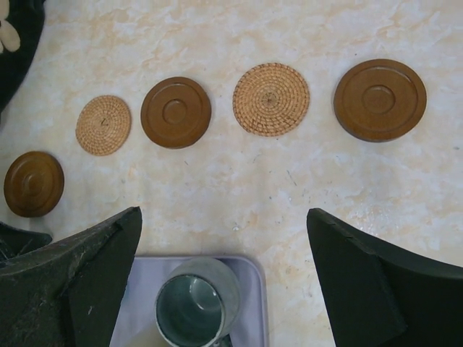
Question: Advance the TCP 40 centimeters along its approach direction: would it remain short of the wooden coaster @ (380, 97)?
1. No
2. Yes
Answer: 1.

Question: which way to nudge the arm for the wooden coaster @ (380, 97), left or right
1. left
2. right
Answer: 2.

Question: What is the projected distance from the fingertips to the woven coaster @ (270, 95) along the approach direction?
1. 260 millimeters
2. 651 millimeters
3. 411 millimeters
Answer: 1.

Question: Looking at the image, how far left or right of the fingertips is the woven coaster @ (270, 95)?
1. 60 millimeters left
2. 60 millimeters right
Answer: 2.

